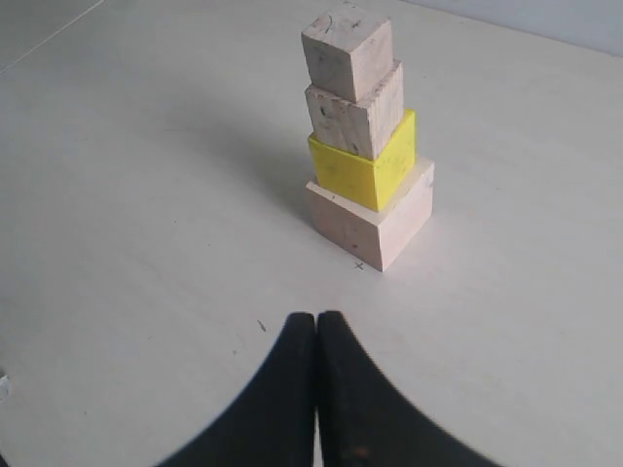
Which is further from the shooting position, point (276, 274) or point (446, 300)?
point (276, 274)

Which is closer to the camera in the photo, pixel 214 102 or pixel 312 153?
pixel 312 153

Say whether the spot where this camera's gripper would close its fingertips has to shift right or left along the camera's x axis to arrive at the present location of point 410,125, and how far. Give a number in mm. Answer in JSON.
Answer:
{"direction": "right", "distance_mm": 74}

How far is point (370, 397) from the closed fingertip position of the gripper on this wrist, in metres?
0.042

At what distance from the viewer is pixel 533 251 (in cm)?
44.2

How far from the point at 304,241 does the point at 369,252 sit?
0.258 ft

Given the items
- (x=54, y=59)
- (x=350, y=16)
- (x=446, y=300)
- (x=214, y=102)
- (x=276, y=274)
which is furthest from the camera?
(x=54, y=59)

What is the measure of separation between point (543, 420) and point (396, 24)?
525mm

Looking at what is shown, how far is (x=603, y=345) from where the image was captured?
15.18 inches

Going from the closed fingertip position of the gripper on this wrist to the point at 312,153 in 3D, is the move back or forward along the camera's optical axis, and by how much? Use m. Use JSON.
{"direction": "forward", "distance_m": 0.268}

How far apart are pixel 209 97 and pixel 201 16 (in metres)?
0.194

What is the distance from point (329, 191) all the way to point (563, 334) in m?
0.224

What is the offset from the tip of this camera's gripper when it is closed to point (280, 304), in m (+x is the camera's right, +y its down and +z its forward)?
(-0.029, 0.052, 0.332)

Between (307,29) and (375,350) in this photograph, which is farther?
(375,350)

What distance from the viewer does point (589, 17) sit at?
1.858 feet

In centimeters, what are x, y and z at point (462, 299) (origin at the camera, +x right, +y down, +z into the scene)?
(13.5, 7.6, 42.6)

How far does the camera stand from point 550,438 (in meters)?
0.354

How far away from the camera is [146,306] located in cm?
47.5

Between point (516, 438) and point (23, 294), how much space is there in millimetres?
484

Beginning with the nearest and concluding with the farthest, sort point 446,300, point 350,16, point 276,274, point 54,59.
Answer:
point 350,16, point 446,300, point 276,274, point 54,59

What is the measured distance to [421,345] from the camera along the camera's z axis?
0.409 m

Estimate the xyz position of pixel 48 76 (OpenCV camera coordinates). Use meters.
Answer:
(-0.398, -0.208, 0.736)

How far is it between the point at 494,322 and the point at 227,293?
0.245 metres

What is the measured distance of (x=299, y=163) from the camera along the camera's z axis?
547 mm

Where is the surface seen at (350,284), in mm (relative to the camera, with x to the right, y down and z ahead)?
(38, 67, 452)

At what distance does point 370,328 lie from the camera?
0.425 m

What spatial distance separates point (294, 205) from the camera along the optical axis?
1.691 feet
